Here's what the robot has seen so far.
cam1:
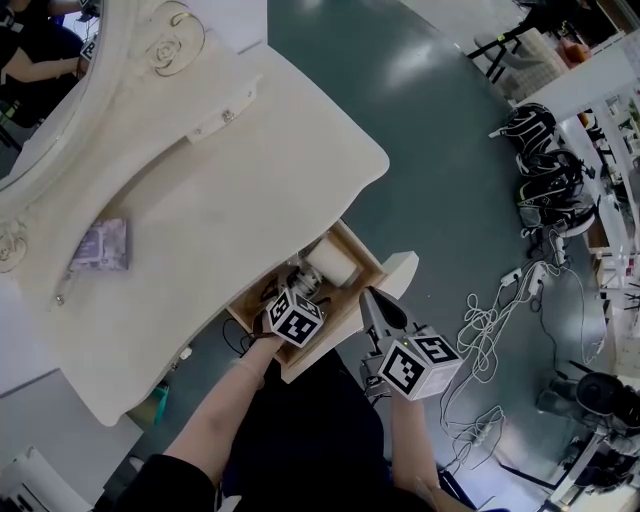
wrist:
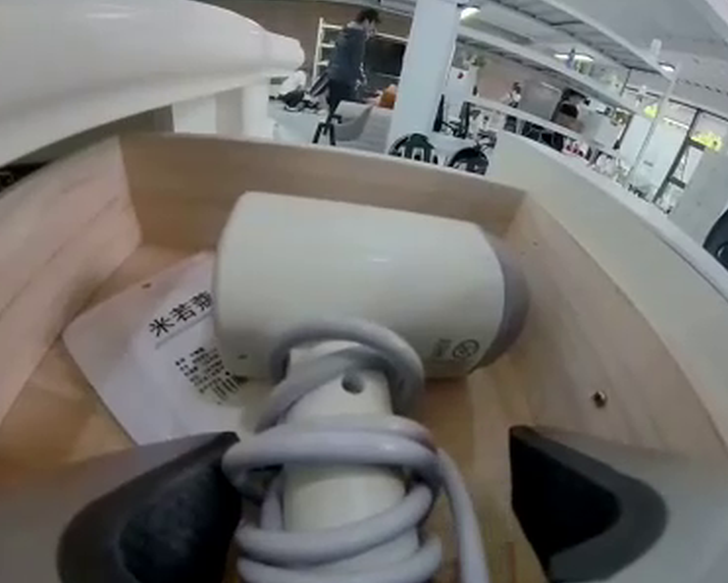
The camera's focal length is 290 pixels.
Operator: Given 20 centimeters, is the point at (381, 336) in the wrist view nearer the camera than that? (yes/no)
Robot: yes
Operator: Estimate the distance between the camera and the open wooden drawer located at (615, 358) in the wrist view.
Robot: 9.4 centimeters
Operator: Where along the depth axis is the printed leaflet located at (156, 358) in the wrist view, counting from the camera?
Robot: 11.2 centimeters
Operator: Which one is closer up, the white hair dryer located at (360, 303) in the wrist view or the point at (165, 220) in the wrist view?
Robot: the white hair dryer located at (360, 303) in the wrist view
